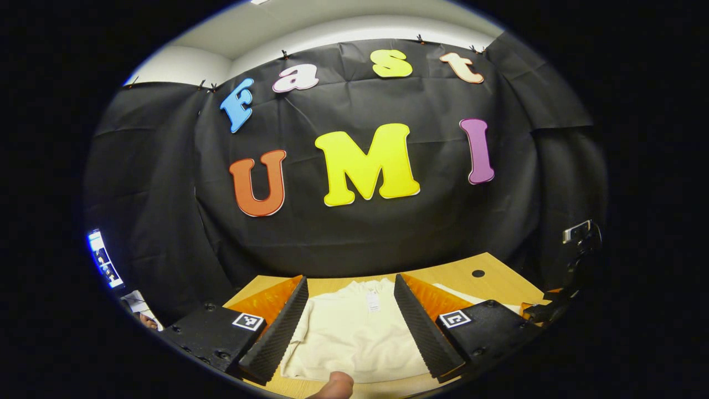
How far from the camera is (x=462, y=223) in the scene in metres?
0.601

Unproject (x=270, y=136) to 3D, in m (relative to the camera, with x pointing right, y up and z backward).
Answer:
(-0.352, 0.325, -0.644)

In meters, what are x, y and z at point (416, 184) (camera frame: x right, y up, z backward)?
(0.224, 0.077, -0.596)

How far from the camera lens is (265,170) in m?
0.659

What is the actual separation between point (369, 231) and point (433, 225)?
0.813 ft

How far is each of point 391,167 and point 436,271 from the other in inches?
18.89

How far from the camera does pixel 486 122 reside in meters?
0.491

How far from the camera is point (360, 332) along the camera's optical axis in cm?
34.5

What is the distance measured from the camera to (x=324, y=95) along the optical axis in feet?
1.981

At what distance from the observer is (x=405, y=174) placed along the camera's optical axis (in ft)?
1.950

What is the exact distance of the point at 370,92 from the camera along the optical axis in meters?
0.584

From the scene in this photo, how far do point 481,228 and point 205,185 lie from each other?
1.278m

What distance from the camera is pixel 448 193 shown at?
584 millimetres

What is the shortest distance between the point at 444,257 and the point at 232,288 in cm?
113.0

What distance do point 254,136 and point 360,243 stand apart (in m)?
0.691

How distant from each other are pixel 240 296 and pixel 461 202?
98.0 centimetres

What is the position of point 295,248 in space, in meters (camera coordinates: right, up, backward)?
(-0.239, -0.208, -0.683)

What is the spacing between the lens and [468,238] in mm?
606
